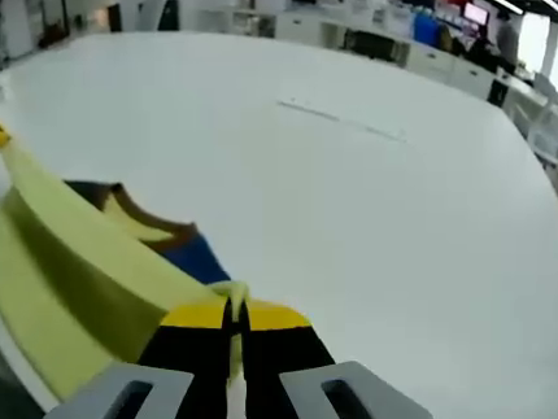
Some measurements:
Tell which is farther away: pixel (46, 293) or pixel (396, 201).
Pixel (396, 201).
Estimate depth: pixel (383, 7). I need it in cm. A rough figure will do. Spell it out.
One hundred seventy-one centimetres.
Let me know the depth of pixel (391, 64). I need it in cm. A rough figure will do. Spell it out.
Two hundred sixty centimetres.
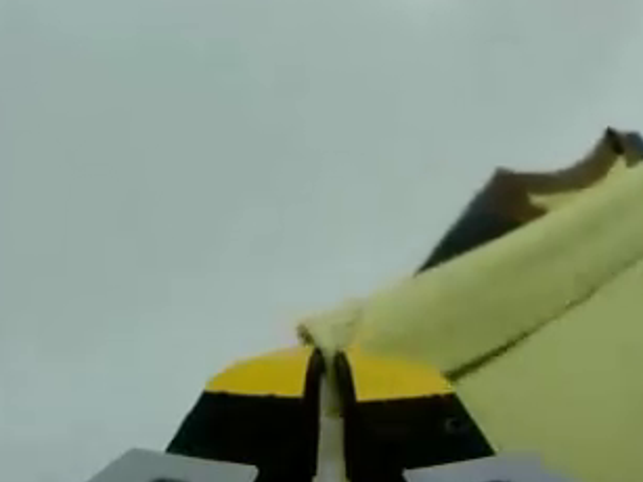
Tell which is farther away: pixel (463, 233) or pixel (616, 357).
Pixel (463, 233).
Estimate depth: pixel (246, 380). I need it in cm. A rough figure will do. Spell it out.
Ten centimetres.
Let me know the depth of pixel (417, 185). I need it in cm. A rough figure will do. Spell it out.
Twenty-one centimetres.
